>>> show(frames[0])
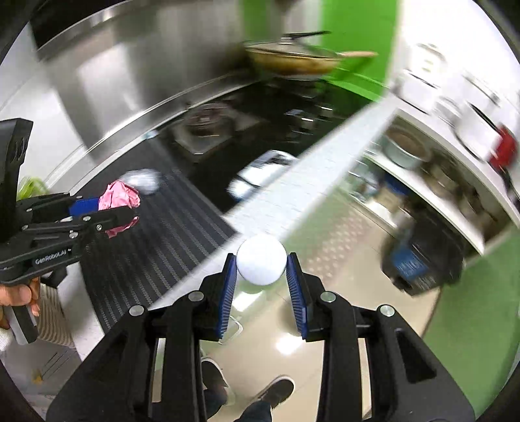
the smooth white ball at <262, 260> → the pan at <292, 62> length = 56.8 cm
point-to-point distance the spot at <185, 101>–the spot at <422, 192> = 116.8 cm
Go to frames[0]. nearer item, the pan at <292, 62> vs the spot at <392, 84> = the pan at <292, 62>
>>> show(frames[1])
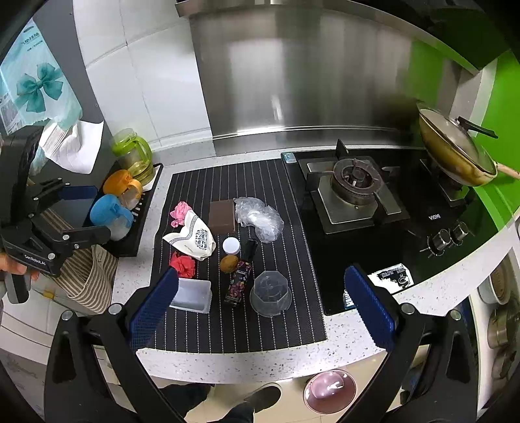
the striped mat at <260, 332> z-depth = 26.8 cm
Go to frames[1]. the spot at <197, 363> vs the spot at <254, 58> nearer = the spot at <197, 363>
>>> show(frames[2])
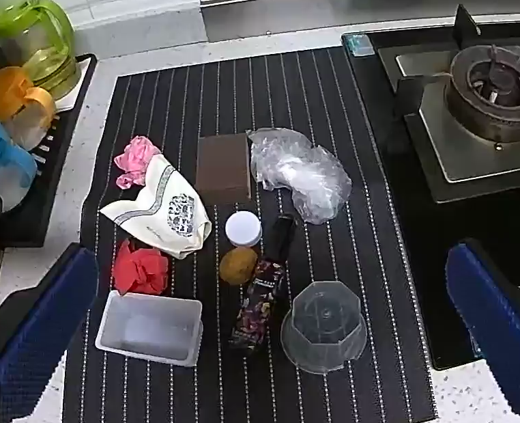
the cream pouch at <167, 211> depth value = 38.6 cm
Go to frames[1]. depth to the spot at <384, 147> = 54.1 cm
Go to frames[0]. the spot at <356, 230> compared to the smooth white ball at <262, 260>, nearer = the smooth white ball at <262, 260>
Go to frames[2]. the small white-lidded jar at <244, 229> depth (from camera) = 37.1 cm
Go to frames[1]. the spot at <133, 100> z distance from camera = 37.7 cm
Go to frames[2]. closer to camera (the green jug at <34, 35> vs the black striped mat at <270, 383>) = the black striped mat
